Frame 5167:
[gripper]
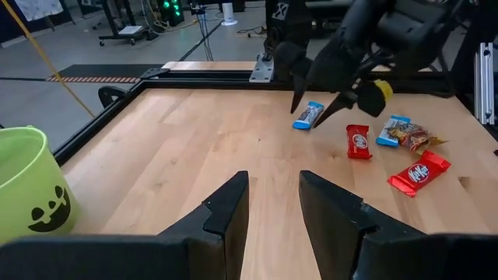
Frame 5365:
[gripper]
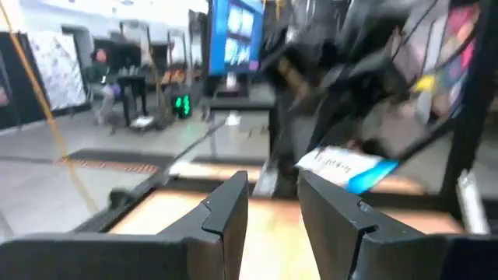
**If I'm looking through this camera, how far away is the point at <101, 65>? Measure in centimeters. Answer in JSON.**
{"value_cm": 431.0}

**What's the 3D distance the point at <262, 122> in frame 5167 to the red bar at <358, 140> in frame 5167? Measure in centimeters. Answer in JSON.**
{"value_cm": 17.9}

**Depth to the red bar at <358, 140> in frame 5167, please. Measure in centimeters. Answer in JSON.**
{"value_cm": 41.8}

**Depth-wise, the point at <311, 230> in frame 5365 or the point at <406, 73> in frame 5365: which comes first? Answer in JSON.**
{"value": "point at <311, 230> in frame 5365"}

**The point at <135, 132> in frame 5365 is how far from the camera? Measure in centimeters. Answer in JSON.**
{"value_cm": 445.9}

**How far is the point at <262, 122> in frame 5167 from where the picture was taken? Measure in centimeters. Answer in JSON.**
{"value_cm": 49.9}

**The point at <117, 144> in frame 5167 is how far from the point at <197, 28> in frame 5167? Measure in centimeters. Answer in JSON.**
{"value_cm": 465.2}

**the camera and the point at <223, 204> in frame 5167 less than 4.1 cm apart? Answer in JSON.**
{"value": false}

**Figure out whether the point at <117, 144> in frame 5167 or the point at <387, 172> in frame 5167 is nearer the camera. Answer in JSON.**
{"value": "point at <387, 172> in frame 5167"}

